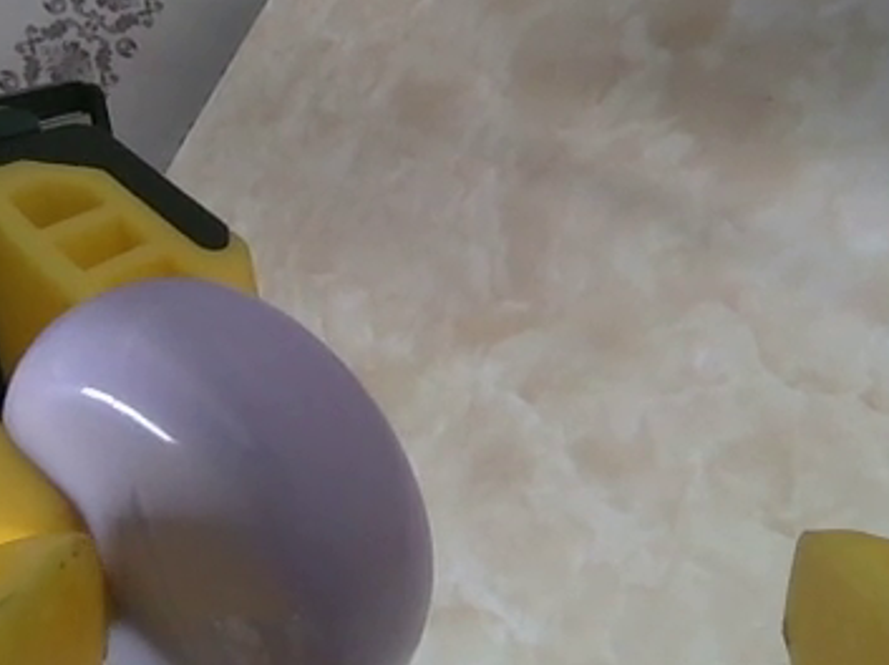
Relative to the gripper, the case is on the left.
In this image, the depth of the case is roughly 8.7 centimetres.
In image space, the end effector points at the case after moving up.
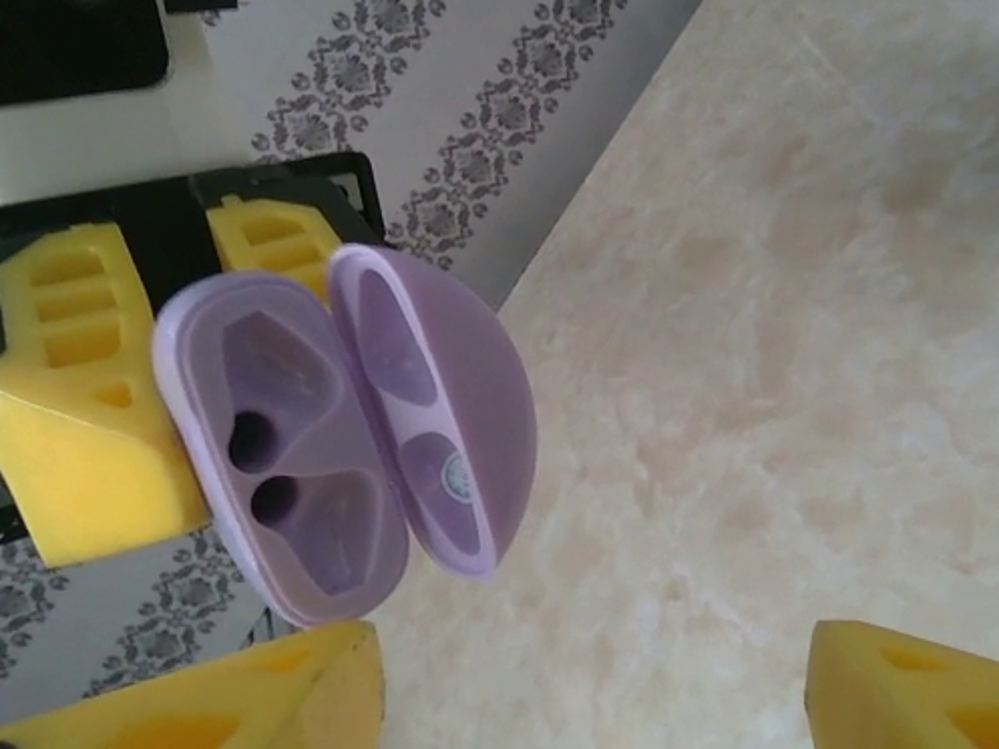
Relative to the gripper, the lid is on the left.
In this image, the depth of the open case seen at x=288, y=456 is roughly 10.0 centimetres.
In image space, the end effector points at the open case after moving up.
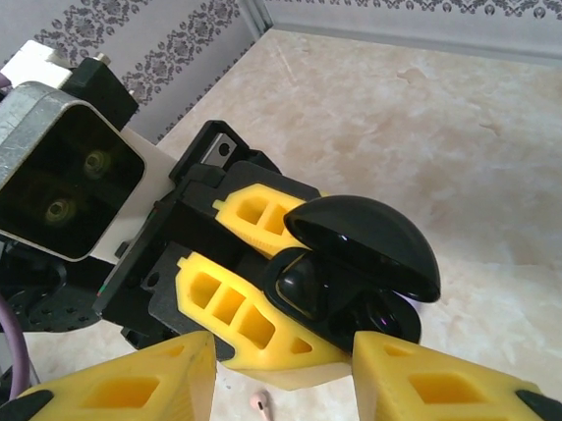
Relative to the gripper, the round glossy black charging case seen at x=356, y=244 is on the right.
In this image, the depth of the round glossy black charging case is roughly 10.0 centimetres.
In image space, the end effector points at the round glossy black charging case after moving up.
